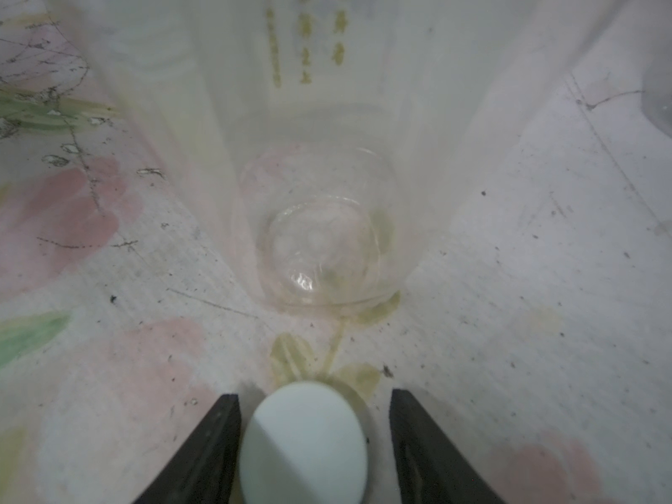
From the camera, how far is point (318, 263) in mm? Answer: 123 millimeters
Camera-to-point (446, 444) range in mm? Answer: 72 millimeters
So how far away from us is point (124, 303) in this picture in mm? Answer: 110 millimeters
distance from point (446, 444) to point (286, 300) in mm? Answer: 69 millimeters
